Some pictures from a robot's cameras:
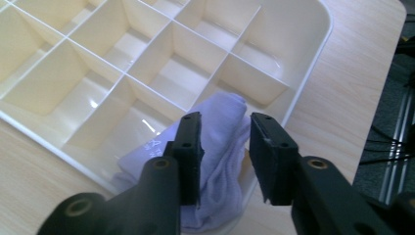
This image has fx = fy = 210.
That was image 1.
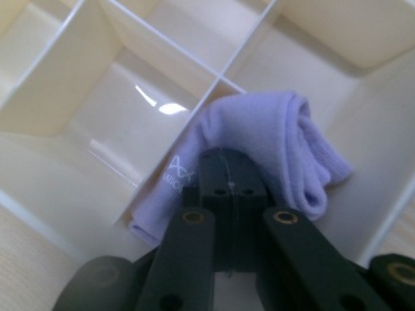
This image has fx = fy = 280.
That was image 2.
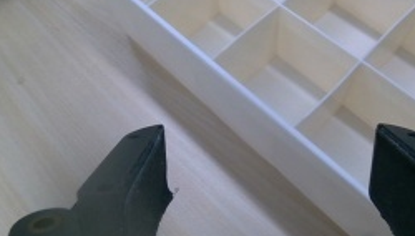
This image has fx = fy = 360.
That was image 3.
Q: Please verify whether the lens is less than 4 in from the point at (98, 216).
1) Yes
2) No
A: 1
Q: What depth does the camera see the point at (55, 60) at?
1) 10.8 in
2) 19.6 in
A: 1
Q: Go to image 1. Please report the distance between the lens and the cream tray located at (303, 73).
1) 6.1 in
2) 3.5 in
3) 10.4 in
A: 1
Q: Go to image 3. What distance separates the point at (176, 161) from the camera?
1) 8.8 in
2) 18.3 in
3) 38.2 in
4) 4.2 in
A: 1
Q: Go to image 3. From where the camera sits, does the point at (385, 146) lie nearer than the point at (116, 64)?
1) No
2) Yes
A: 2
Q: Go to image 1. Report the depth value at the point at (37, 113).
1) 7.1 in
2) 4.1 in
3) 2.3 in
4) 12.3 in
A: 1
